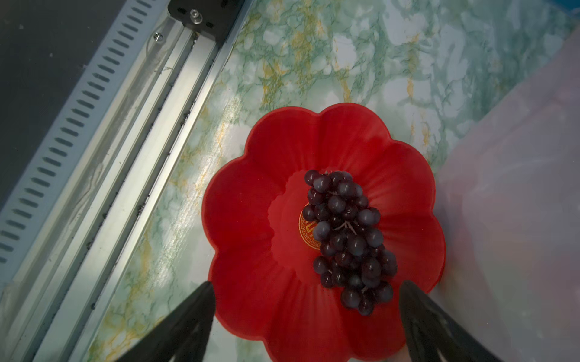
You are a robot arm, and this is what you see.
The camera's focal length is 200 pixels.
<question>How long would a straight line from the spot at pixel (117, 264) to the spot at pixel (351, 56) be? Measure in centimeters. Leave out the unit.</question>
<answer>36.7</answer>
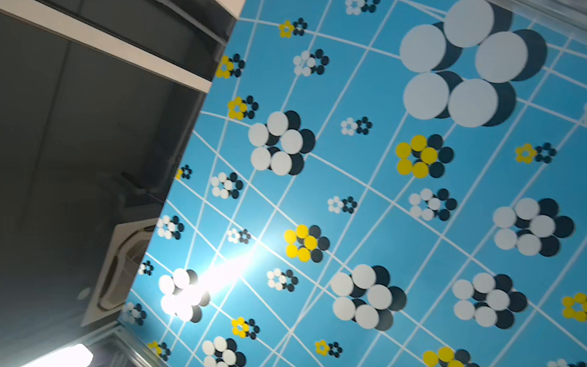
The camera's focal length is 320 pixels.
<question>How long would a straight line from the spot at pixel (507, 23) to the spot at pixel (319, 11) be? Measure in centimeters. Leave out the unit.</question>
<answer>33.1</answer>
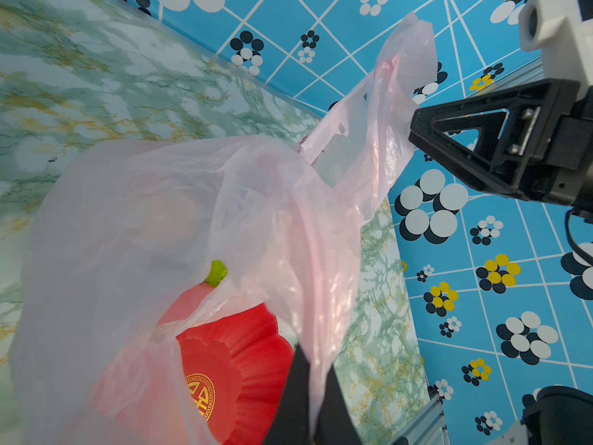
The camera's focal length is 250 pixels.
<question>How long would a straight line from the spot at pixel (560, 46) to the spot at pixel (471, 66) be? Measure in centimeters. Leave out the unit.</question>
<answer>56.9</answer>
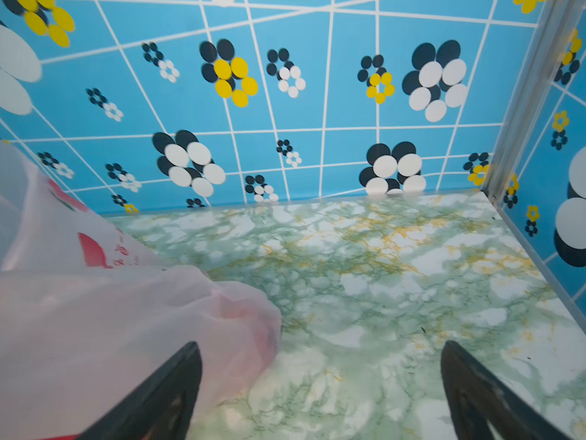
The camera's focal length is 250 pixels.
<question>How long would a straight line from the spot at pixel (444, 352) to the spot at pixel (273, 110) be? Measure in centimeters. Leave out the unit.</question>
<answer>52.2</answer>
